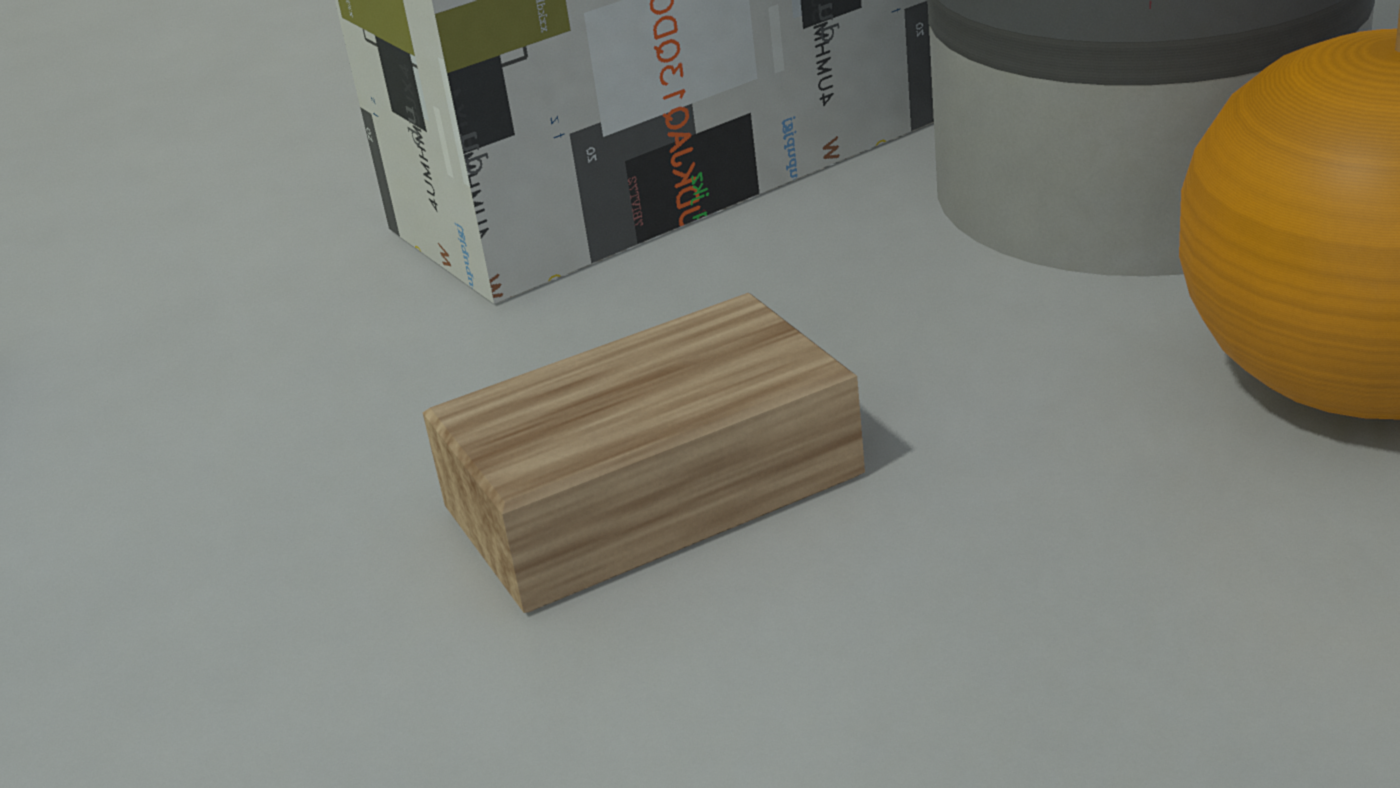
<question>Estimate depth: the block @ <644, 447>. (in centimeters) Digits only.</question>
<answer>26.7</answer>
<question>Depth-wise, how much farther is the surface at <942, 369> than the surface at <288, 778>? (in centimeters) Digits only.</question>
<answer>7.2</answer>
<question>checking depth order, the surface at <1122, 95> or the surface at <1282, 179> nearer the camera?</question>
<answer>surface at <1282, 179></answer>
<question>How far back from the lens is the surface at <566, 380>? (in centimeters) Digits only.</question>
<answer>28.7</answer>
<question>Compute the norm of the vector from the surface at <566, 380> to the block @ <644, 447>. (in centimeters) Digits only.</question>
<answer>2.6</answer>
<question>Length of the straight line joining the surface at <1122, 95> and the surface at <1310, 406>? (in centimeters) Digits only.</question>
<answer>7.1</answer>
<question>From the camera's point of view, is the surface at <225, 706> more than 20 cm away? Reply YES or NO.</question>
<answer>YES.</answer>
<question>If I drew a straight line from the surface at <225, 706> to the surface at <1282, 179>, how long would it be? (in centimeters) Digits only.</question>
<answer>17.9</answer>
